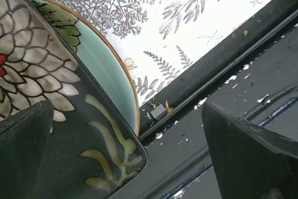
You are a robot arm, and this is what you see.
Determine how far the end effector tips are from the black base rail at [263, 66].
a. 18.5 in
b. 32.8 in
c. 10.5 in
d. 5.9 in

d

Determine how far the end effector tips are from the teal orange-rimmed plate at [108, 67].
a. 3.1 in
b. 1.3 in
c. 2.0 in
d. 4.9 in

c

